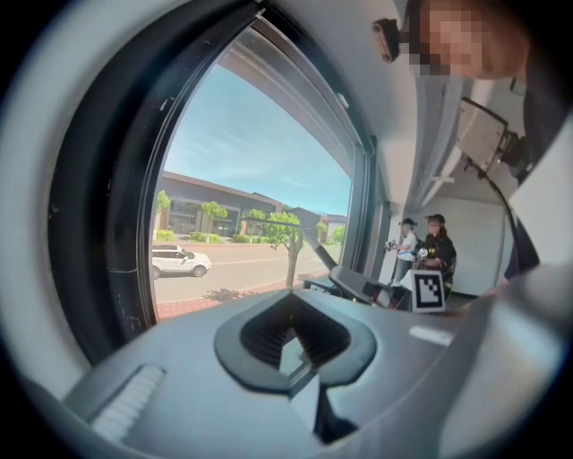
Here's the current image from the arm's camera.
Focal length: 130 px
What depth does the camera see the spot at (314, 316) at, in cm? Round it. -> 7
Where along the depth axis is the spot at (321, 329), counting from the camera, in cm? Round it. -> 7
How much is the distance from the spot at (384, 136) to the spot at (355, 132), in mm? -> 308
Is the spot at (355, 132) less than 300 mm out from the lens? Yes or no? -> no
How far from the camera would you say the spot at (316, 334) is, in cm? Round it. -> 7
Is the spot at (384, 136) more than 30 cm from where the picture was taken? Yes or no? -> yes
